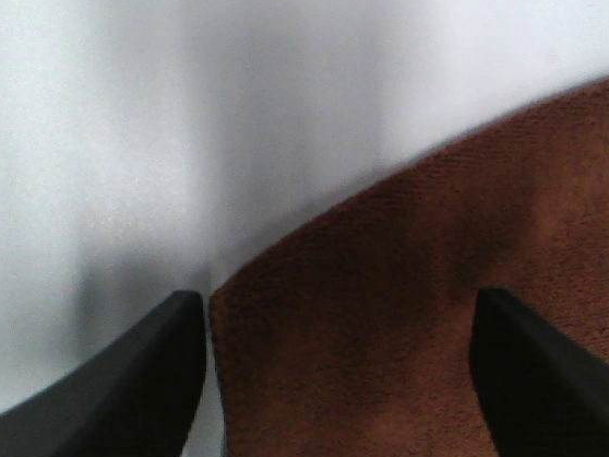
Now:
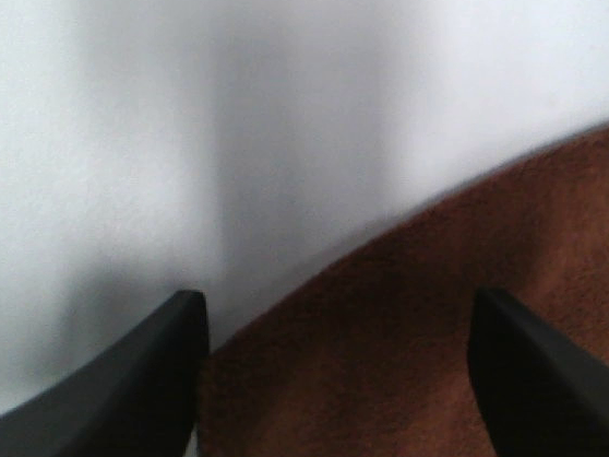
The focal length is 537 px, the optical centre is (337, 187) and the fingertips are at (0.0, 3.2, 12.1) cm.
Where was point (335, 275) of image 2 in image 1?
[343, 211]
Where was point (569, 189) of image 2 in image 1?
[568, 136]
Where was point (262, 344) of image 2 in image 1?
[271, 269]
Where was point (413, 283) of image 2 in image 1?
[418, 221]
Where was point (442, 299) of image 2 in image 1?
[447, 238]
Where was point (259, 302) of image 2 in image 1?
[268, 233]
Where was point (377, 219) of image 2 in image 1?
[383, 161]
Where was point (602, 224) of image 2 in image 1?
[602, 171]
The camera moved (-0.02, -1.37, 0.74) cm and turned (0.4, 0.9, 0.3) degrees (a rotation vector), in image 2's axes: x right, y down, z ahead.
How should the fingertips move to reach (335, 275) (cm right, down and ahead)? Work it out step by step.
Match in image 1: (343, 211)
Lens distortion: small
Corrected for the turn = (343, 211) rotated by (-0.4, -0.9, -0.3) degrees = (335, 215)
Parallax in y = 215 − 275 = -60 px
Pixels from centre = 215 − 187 = 28 px
Depth = (focal length × move down − pixels from centre × move ahead) / parallax = (537 × (-1.37) − 28 × 0.74) / (-60) = (-735.69 − 20.72) / (-60) = -756.41 / (-60) = 12.6 cm
Right of the camera = (x − centre x) × depth / focal length = (335 − 337) × 12.6 / 537 = 0.0 cm
Down from the camera = (y − centre y) × depth / focal length = (275 − 187) × 12.6 / 537 = 2.1 cm
From the fingertips = (right, down, depth) − fingertips = (0.0, 2.1, 12.6) − (0.0, 3.2, 12.1) = (0.0, -1.1, 0.5) cm
Between the fingers? maybe
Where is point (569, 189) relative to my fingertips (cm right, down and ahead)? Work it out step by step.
Match in image 1: (568, 136)
Lens distortion: small
Corrected for the turn = (568, 136) rotated by (-0.4, -0.9, -0.3) degrees = (558, 139)
Parallax in y = 139 − 189 = -50 px
Pixels from centre = 139 − 187 = -48 px
Depth = (focal length × move down − pixels from centre × move ahead) / parallax = (537 × (-1.37) − (-48) × 0.74) / (-50) = (-735.69 − (-35.52)) / (-50) = -700.17 / (-50) = 14.0 cm
Right of the camera = (x − centre x) × depth / focal length = (569 − 337) × 14.0 / 537 = 6.0 cm
Down from the camera = (y − centre y) × depth / focal length = (189 − 187) × 14.0 / 537 = 0.1 cm
From the fingertips = (right, down, depth) − fingertips = (6.0, 0.1, 14.0) − (0.0, 3.2, 12.1) = (6.0, -3.1, 1.9) cm
Between the fingers? no
